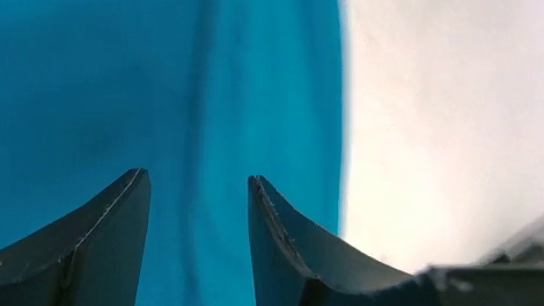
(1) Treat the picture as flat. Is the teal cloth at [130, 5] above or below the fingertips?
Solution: Above.
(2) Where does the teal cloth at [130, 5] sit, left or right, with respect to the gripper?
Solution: Left.
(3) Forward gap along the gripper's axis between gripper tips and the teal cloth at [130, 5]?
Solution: 0.097 m.
